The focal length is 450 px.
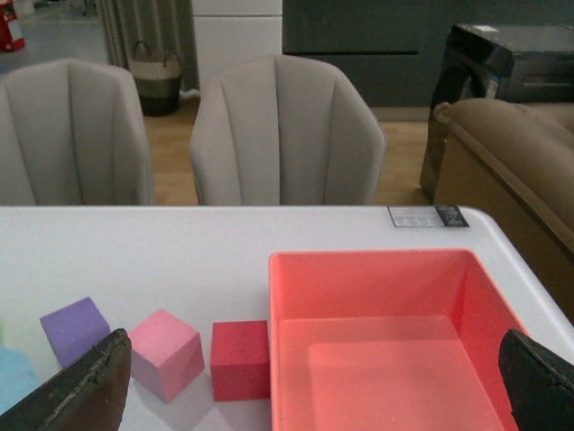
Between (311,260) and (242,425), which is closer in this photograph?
(242,425)

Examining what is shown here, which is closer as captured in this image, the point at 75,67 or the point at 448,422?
the point at 448,422

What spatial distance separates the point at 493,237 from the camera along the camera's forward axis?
784mm

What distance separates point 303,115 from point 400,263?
66.1 centimetres

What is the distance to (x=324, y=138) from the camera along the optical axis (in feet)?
3.753

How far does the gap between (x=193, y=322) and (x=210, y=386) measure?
107 mm

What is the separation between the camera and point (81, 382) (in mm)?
77

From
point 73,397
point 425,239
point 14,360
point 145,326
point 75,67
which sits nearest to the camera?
point 73,397

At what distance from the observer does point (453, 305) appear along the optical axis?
22.59 inches

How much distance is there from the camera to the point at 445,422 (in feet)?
1.506

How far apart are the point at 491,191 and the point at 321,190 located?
0.556 meters

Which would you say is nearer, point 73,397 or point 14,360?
point 73,397

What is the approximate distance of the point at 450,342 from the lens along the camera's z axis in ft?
1.812

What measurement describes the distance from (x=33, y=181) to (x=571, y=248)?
4.274ft

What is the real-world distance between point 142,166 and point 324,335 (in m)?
0.696

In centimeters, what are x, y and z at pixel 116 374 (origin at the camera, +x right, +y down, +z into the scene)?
(-3.4, 3.2, 8.7)

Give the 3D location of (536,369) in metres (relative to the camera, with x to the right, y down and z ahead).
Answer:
(0.049, 0.030, 0.085)

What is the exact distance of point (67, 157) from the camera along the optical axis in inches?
44.78

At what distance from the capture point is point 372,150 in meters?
1.100

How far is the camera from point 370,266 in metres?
0.543

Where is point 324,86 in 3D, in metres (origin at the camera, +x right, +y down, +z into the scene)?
(0.091, -0.312, 1.110)

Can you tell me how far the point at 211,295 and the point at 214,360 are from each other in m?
0.190

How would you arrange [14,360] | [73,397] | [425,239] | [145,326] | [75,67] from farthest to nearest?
[75,67], [425,239], [145,326], [14,360], [73,397]
